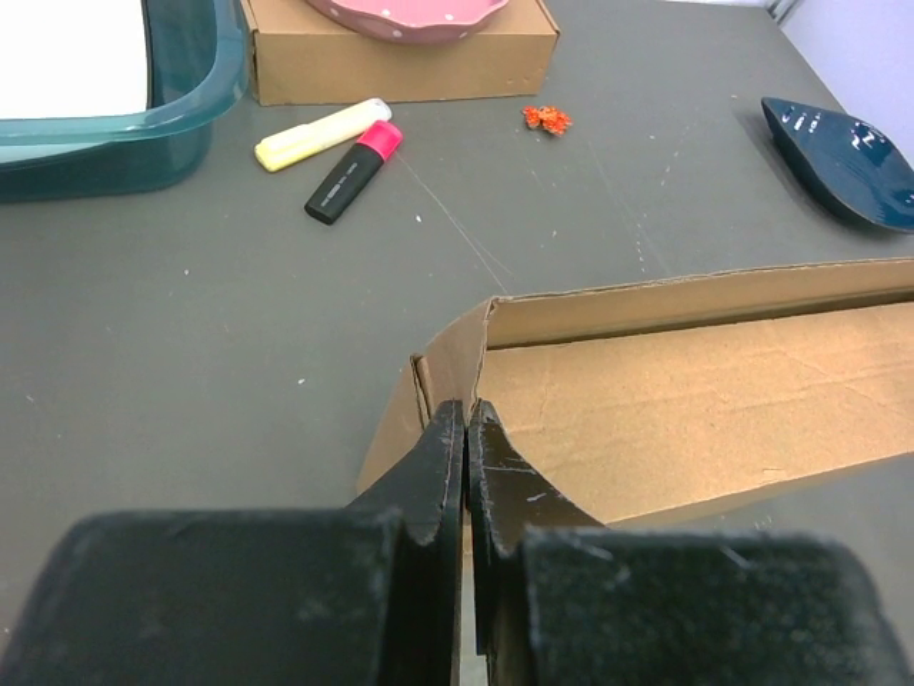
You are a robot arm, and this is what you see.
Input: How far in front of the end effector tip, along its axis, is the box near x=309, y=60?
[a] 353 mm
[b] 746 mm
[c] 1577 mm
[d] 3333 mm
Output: [a]
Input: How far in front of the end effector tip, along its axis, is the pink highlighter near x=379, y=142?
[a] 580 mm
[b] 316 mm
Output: [b]
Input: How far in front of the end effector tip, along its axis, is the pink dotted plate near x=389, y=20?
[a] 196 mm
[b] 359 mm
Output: [b]
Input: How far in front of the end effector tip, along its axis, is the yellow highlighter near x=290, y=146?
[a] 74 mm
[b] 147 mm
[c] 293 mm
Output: [c]
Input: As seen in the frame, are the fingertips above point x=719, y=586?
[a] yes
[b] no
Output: [a]
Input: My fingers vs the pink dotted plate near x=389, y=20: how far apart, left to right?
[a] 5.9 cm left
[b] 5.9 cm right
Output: [a]
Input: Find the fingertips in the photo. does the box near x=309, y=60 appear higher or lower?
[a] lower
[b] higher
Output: [b]
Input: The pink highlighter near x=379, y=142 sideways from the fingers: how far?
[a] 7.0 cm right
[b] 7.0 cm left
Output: [b]
